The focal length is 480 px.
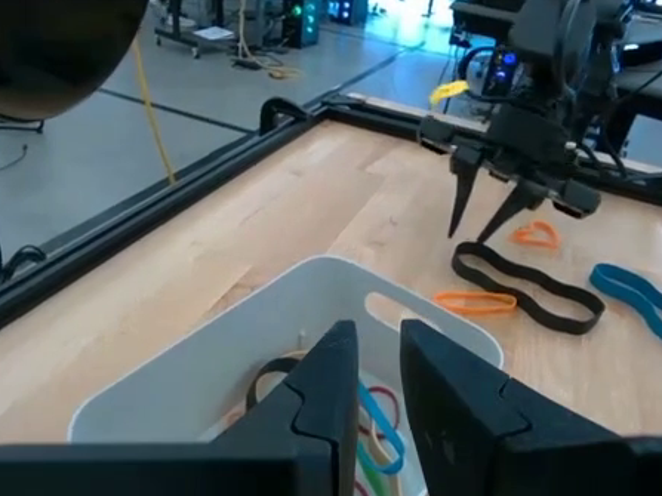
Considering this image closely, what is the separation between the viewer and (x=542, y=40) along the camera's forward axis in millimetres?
378

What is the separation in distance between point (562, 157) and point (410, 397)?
380mm

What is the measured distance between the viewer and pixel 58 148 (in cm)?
247.9

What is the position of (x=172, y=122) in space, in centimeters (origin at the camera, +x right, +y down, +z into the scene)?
(-97.2, -77.2, 293.9)

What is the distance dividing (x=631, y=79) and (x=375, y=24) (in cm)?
508.2

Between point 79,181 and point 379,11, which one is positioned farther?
point 379,11

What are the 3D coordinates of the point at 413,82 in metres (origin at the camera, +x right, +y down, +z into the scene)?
(0.721, -1.440, 4.166)

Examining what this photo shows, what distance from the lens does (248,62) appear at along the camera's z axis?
4194 millimetres

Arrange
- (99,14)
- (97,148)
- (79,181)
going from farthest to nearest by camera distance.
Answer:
(97,148)
(79,181)
(99,14)

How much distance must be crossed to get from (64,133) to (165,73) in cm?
134.6

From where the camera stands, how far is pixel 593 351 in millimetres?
393

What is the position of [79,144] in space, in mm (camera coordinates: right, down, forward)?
(-1348, -555, 2556)

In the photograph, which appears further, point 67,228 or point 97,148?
point 97,148

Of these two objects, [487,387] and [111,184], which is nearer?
[487,387]

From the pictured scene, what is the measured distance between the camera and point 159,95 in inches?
130.52

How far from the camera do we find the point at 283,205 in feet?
1.764

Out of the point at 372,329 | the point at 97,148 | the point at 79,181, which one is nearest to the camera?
the point at 372,329

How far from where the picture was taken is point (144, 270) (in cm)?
41.3

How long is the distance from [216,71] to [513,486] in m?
4.271

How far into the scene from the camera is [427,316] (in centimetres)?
29.6

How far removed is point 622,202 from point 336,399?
714 mm

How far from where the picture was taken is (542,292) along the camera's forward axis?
456mm

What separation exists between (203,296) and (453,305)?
0.216 meters
